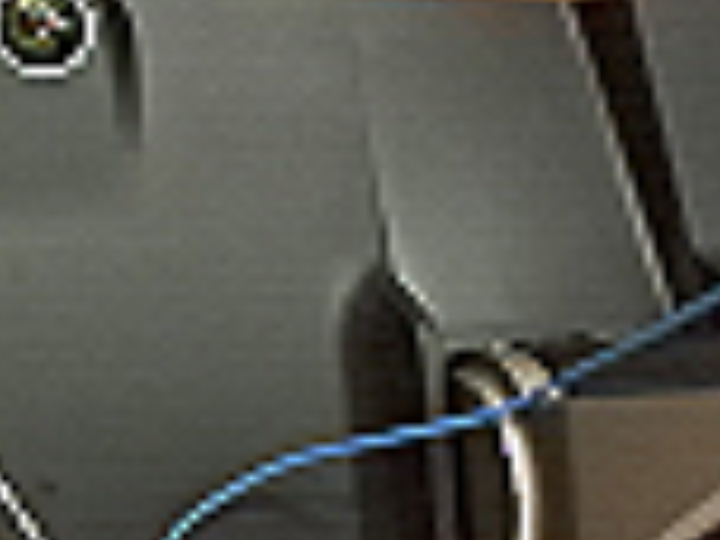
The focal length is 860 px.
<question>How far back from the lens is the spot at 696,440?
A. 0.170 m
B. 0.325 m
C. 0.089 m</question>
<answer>B</answer>
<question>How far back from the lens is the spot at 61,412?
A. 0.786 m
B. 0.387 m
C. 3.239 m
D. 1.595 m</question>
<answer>B</answer>
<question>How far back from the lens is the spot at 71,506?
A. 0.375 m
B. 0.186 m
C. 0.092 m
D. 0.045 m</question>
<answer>A</answer>
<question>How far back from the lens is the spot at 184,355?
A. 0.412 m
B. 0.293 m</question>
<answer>A</answer>
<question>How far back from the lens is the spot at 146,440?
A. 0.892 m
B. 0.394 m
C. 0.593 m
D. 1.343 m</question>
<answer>B</answer>
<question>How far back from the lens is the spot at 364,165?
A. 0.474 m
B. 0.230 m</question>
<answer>A</answer>
